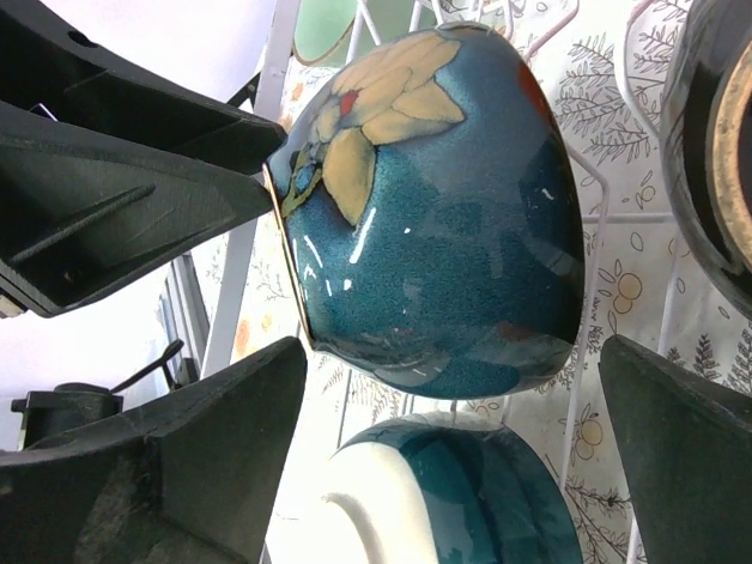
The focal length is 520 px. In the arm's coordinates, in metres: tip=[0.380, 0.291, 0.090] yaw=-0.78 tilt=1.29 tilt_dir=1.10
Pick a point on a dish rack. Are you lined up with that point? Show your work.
Dish rack: pixel (268, 88)
Going straight down, the gripper lands at: (452, 346)
Gap right in the picture ≈ -0.081 m
Gap up in the picture ≈ 0.116 m
Picture right, in the arm's axes = (cos(yaw), sin(yaw)) = (cos(-0.78), sin(-0.78)) = (0.711, -0.703)
Picture up, in the arm's axes = (-sin(yaw), cos(yaw)) = (0.703, 0.711)
Move = gap right × picture right + gap up × picture up = -0.081 × (0.711, -0.703) + 0.116 × (0.703, 0.711) = (0.024, 0.139) m
New position = tip + move = (0.380, 0.291) + (0.024, 0.139) = (0.404, 0.430) m
Distance to move = √(0.024² + 0.139²) = 0.141 m
Lined up (within 0.02 m)? 0.141 ≥ 0.02, so no
